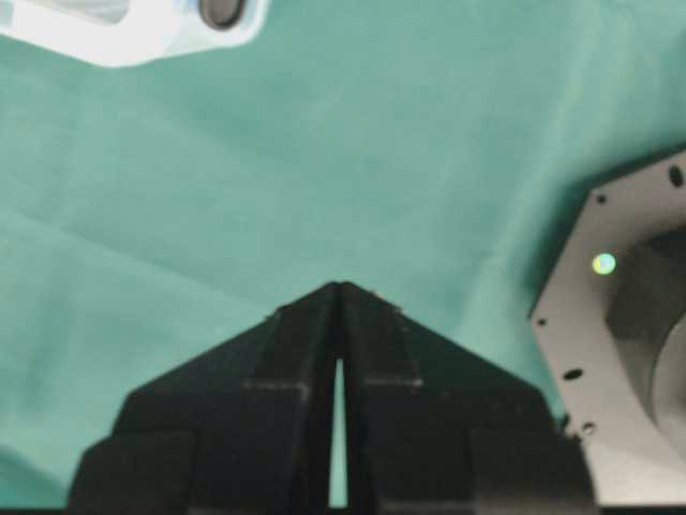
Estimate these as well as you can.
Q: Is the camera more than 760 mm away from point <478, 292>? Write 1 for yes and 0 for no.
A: 0
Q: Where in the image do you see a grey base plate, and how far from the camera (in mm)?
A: <627, 354>, 374 mm
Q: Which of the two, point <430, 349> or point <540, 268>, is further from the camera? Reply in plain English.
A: As for point <430, 349> and point <540, 268>, the farther away is point <540, 268>.
